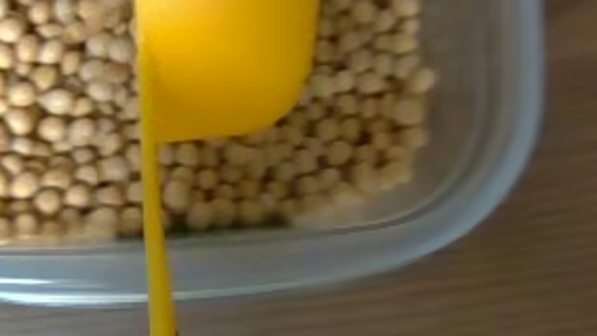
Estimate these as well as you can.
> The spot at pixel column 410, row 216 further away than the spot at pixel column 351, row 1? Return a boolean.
false
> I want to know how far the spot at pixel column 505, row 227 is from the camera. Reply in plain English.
The camera is separated from the spot at pixel column 505, row 227 by 0.240 meters.
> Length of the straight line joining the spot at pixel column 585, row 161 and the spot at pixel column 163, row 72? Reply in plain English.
The direct distance between the spot at pixel column 585, row 161 and the spot at pixel column 163, row 72 works out to 0.181 meters.
